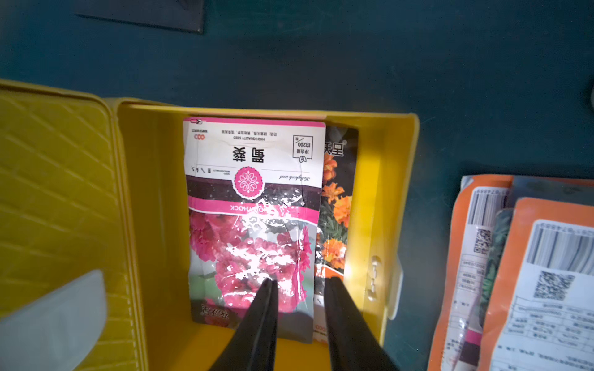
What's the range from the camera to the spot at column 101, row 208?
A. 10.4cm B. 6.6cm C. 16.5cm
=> A
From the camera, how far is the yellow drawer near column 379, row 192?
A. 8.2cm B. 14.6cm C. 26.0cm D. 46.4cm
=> B
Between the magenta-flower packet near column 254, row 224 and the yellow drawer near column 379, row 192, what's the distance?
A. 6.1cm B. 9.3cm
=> B
